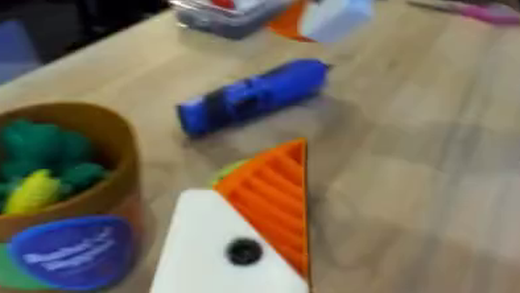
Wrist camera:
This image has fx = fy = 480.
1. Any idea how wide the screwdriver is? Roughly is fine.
about 48 millimetres
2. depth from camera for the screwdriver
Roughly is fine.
about 545 millimetres
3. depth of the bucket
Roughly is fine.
about 304 millimetres
